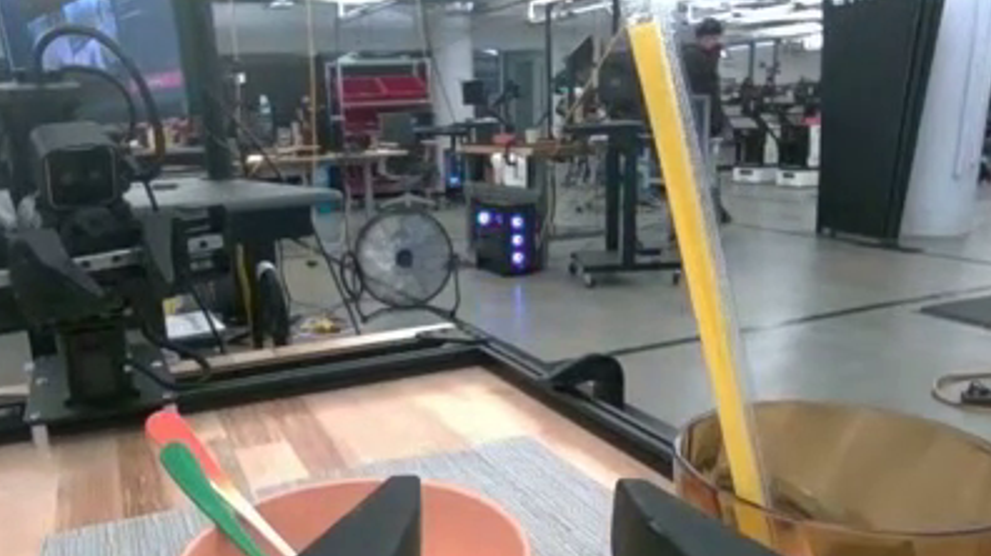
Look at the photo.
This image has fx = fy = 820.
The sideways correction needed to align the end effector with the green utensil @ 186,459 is 11.7 centimeters to the left.
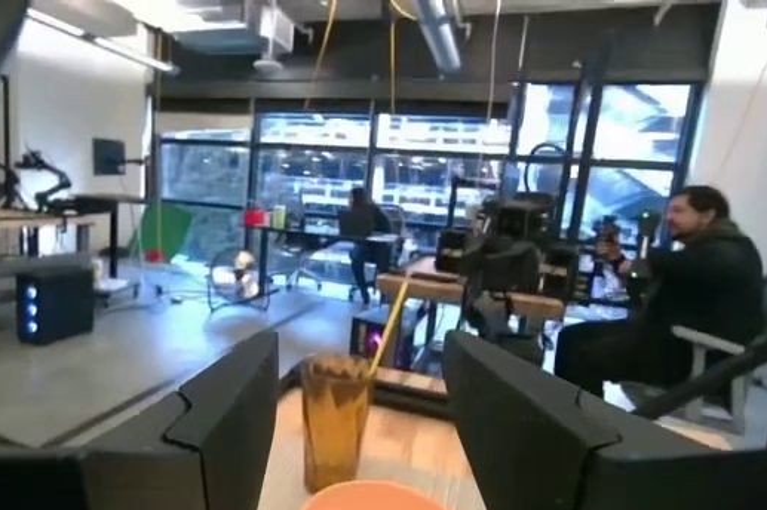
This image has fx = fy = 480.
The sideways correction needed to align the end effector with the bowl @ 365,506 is 3.3 centimeters to the right.
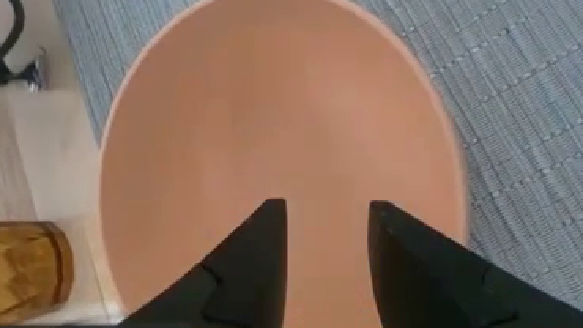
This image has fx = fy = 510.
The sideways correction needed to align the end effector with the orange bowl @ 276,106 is 1.3 centimeters to the left.
